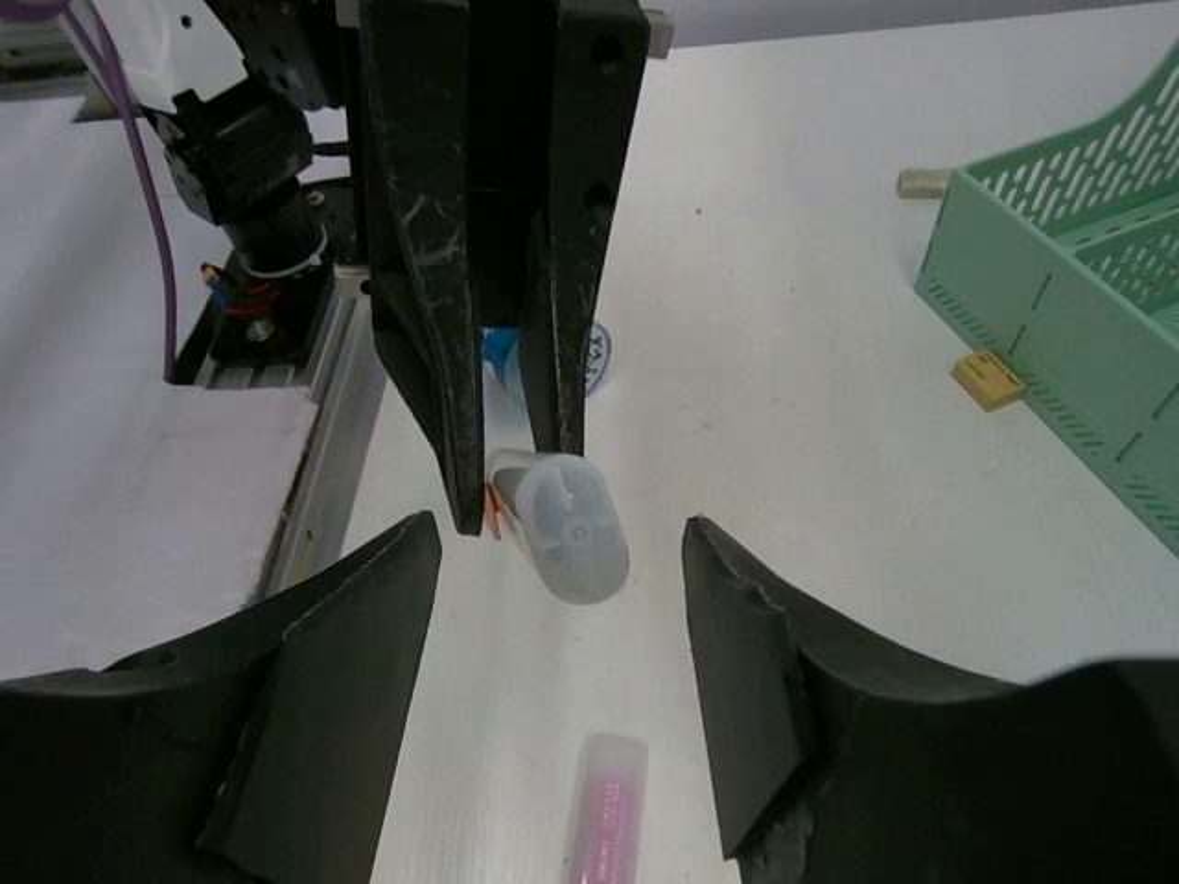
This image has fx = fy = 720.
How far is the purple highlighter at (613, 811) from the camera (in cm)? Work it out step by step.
Physical size ≈ 2.5 cm
Endpoints: (580, 808), (639, 814)
Apparent size = √((639 - 580)² + (814 - 808)²) = 59 px
Distance = focal length × physical size / apparent size = 720 × 2.5 / 59 = 30.5 cm
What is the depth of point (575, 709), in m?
0.333
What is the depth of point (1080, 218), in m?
0.462
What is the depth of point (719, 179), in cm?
55.4
